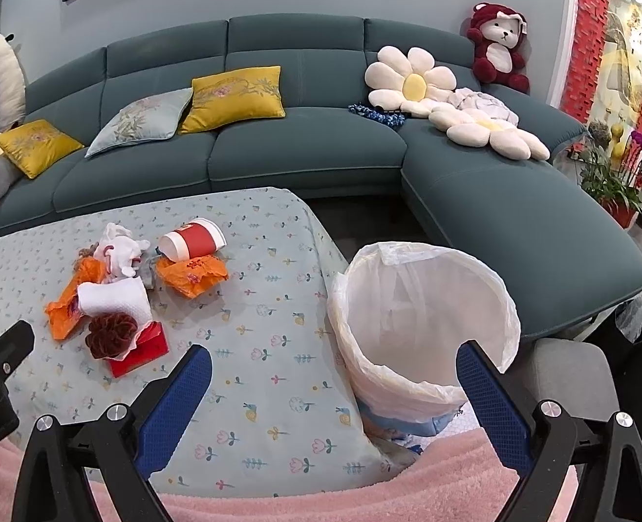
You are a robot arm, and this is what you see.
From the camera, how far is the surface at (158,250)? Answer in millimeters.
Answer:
448 millimeters
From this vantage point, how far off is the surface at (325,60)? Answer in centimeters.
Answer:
128.4 centimeters
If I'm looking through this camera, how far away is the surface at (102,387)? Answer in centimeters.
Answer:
28.4 centimeters
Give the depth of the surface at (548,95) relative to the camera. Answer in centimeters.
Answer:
117.9 centimeters
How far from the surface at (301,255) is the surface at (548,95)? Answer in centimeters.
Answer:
177.8 centimeters
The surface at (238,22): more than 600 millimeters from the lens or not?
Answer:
yes
